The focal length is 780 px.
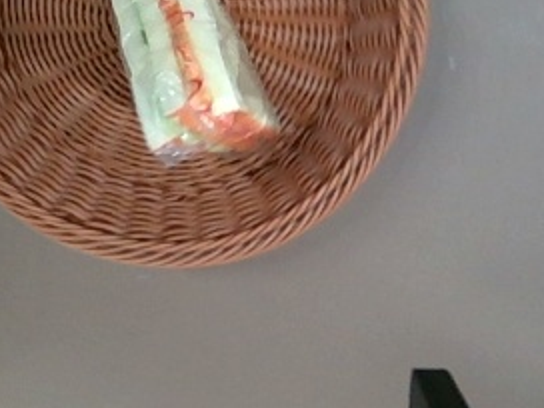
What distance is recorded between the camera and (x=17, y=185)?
1.505 feet

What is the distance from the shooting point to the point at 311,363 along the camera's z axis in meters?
0.551

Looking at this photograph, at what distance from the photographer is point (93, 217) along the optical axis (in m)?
0.470

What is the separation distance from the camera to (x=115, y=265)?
0.530 meters

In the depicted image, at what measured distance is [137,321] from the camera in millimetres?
543

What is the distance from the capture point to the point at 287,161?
48.1 centimetres

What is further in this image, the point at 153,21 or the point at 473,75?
the point at 473,75

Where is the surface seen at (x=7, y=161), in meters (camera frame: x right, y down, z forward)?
(-0.159, -0.026, 0.459)

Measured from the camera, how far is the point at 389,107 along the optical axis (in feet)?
1.414

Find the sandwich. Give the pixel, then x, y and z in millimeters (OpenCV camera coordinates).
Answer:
(185, 41), at (-43, -80, 376)

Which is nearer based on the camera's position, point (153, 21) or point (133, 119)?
point (153, 21)

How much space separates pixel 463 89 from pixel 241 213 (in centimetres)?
15.9

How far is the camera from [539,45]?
18.74 inches

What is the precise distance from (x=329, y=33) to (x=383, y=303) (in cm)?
18.8

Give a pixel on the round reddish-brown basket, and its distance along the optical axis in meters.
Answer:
[3,143], 0.462 meters

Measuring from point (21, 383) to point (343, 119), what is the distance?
30.2 cm

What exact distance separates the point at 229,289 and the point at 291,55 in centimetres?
16.9

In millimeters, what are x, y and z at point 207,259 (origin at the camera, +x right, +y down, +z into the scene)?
(-39, 32, 464)

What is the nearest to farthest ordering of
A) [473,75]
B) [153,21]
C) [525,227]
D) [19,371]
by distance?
1. [153,21]
2. [473,75]
3. [525,227]
4. [19,371]
